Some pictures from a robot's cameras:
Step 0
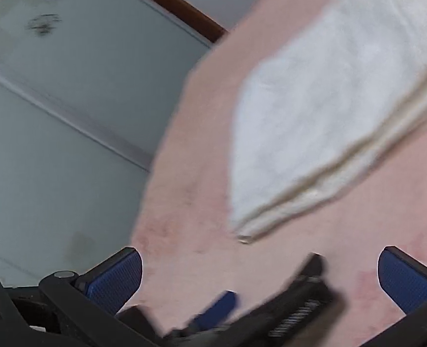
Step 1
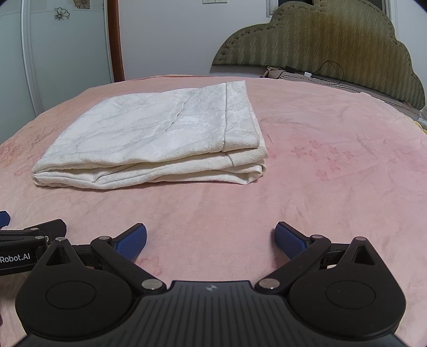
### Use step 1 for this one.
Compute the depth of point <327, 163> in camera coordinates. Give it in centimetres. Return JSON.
{"answer_cm": 21.0}

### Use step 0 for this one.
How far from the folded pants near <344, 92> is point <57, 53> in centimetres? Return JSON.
{"answer_cm": 114.0}

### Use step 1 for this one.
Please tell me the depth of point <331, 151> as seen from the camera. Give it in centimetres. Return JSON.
{"answer_cm": 23.1}

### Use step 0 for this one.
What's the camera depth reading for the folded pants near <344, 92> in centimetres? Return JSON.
{"answer_cm": 30.1}

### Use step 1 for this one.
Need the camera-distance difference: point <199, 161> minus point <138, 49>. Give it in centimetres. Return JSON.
{"answer_cm": -104.9}

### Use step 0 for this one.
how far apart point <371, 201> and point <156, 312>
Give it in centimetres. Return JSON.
{"answer_cm": 32.0}

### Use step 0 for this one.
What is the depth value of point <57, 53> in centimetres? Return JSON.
{"answer_cm": 115.8}

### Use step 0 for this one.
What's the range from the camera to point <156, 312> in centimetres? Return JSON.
{"answer_cm": 45.1}

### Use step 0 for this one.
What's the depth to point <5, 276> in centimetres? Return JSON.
{"answer_cm": 77.3}

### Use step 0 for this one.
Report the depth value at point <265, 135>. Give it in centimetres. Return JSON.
{"answer_cm": 38.8}

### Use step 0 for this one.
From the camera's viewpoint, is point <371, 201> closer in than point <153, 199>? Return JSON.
{"answer": true}

